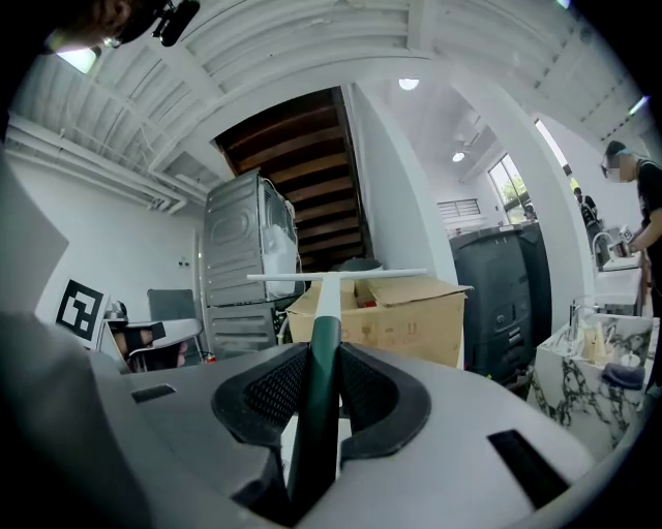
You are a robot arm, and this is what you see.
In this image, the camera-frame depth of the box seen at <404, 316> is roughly 0.4 m.
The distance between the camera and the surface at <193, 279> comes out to 1.9 m.
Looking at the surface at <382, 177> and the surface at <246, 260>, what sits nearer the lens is the surface at <246, 260>.
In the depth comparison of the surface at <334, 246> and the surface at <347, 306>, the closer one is the surface at <347, 306>.
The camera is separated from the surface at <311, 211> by 1.9 m.
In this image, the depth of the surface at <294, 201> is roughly 1.7 m.
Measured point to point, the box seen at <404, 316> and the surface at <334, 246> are 2.0 m apart.
